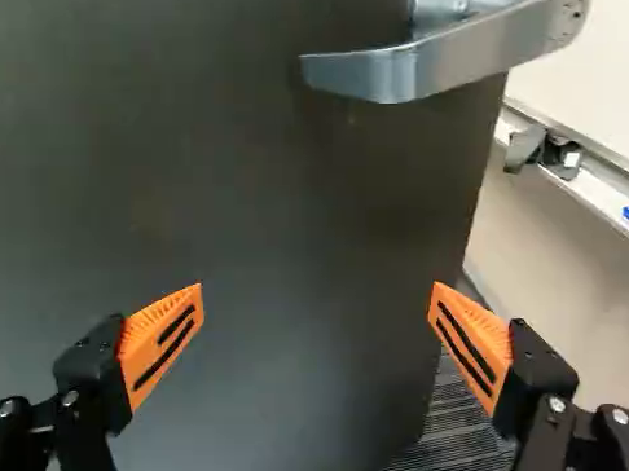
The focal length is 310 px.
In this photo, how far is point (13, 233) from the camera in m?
0.241

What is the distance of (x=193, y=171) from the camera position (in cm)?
31.9

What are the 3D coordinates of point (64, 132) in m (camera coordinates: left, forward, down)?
(0.199, 0.235, -0.082)

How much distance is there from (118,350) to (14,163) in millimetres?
205

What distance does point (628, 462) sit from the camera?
0.088 m

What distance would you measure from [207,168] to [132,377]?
24.2 cm

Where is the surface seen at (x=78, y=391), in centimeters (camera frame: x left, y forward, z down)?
(8.0, 10.3, 5.3)

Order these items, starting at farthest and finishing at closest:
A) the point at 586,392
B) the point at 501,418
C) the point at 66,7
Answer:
the point at 586,392, the point at 66,7, the point at 501,418

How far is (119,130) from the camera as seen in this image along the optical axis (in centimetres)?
26.0

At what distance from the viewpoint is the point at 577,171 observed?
568 millimetres

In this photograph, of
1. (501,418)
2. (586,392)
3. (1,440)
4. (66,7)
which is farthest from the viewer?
(586,392)

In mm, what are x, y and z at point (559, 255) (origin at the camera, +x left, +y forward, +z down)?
(-637, 815, 52)

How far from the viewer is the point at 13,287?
0.257 m

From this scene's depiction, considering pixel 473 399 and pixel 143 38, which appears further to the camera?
pixel 473 399

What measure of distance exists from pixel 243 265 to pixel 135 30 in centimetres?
26.2

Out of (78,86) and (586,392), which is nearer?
(78,86)

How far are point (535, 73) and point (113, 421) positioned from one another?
34.16 inches

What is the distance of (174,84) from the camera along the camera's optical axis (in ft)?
0.894

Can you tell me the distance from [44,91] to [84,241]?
0.130m

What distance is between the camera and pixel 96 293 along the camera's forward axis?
30.7cm

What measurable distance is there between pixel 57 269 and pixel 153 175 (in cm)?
11.9

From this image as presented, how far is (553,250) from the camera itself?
0.839 metres

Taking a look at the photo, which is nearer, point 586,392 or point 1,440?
point 1,440
